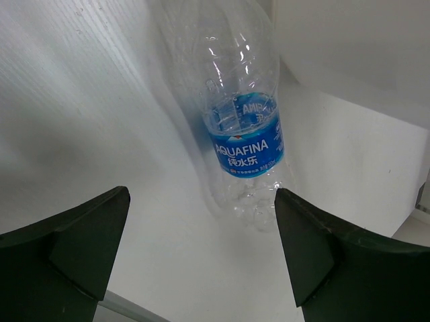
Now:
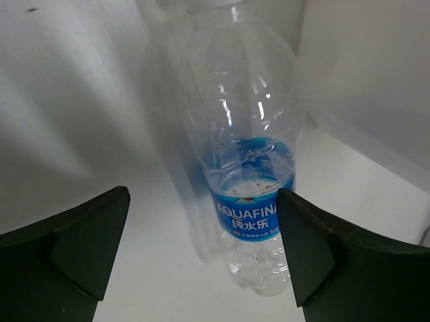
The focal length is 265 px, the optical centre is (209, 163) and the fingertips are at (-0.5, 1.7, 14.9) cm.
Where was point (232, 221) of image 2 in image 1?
[228, 160]
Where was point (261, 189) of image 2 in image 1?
[248, 128]
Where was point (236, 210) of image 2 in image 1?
[229, 148]
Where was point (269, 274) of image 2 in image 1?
[266, 209]
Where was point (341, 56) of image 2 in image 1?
[303, 7]
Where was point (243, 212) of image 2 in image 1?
[235, 149]
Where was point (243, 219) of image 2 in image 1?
[236, 156]
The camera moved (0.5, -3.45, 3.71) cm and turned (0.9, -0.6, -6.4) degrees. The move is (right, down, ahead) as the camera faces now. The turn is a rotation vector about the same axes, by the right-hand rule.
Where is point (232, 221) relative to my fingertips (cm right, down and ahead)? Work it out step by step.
Same point in image 1: (228, 160)
Lens distortion: small
Corrected for the turn = (228, 160) rotated by (-0.9, 0.6, 6.4) degrees = (231, 166)
Disparity in y = 166 - 221 = -55 px
Pixels from centre = 166 - 163 = 3 px
Depth = (focal length * move down - pixels from centre * move ahead) / disparity = (265 * (-3.45) - 3 * 3.71) / (-55) = (-914.25 - 11.13) / (-55) = -925.38 / (-55) = 16.8 cm
Right of the camera = (x - centre x) * depth / focal length = (232 - 209) * 16.8 / 265 = 1.5 cm
Down from the camera = (y - centre y) * depth / focal length = (221 - 163) * 16.8 / 265 = 3.7 cm
From the fingertips = (right, down, depth) - fingertips = (1.5, 3.7, 16.8) - (-0.5, 1.7, 14.9) = (2.0, 2.0, 1.9) cm
Would closing now pinch that exact spot? no
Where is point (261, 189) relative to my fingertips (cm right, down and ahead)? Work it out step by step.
Same point in image 1: (248, 128)
Lens distortion: small
Corrected for the turn = (248, 128) rotated by (-0.9, 0.6, 6.4) degrees = (254, 137)
Disparity in y = 137 - 189 = -52 px
Pixels from centre = 137 - 163 = -26 px
Depth = (focal length * move down - pixels from centre * move ahead) / disparity = (265 * (-3.45) - (-26) * 3.71) / (-52) = (-914.25 - (-96.46)) / (-52) = -817.79 / (-52) = 15.7 cm
Right of the camera = (x - centre x) * depth / focal length = (261 - 209) * 15.7 / 265 = 3.1 cm
Down from the camera = (y - centre y) * depth / focal length = (189 - 163) * 15.7 / 265 = 1.5 cm
From the fingertips = (right, down, depth) - fingertips = (3.1, 1.5, 15.7) - (-0.5, 1.7, 14.9) = (3.6, -0.2, 0.8) cm
Would closing now pinch that exact spot? maybe
